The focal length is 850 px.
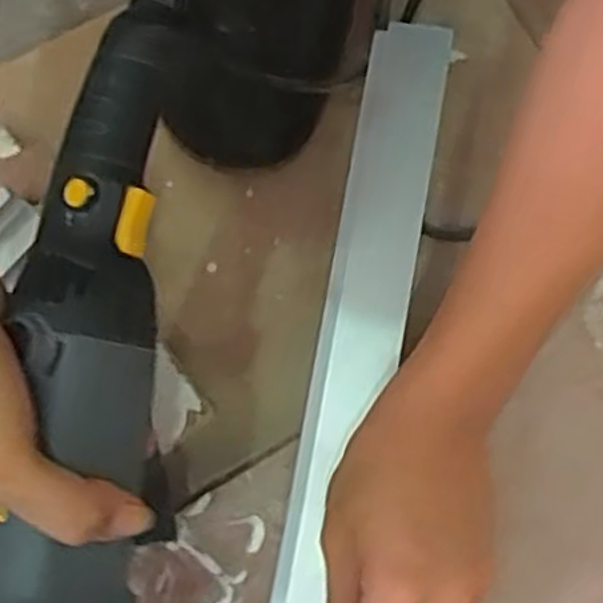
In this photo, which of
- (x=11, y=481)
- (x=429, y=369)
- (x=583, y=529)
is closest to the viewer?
(x=11, y=481)

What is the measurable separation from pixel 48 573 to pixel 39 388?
0.071m

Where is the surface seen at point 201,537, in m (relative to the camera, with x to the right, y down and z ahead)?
(-0.052, 0.126, 0.450)

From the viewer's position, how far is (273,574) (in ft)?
1.437

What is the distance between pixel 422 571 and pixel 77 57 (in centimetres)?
41.2

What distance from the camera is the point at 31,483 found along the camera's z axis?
1.027ft

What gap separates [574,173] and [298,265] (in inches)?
9.13

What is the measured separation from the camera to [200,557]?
44.8 centimetres

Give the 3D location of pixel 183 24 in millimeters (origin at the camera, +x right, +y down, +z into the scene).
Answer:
(-51, -121, 389)

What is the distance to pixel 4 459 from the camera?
313 millimetres

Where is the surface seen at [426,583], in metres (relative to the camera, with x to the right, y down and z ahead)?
(0.053, 0.119, 0.349)

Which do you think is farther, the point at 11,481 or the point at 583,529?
the point at 583,529

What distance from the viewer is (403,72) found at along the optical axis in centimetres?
47.3

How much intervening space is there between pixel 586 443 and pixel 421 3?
30.4 centimetres

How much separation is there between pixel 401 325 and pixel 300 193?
135mm

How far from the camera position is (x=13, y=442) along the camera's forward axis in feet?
1.036

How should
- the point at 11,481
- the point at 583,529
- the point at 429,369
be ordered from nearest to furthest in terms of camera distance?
the point at 11,481 < the point at 429,369 < the point at 583,529

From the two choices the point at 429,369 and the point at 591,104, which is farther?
the point at 429,369

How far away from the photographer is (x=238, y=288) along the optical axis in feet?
1.742

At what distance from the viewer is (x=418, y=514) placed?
0.358 meters

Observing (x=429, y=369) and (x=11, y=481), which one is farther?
(x=429, y=369)

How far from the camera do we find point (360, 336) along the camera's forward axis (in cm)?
44.6
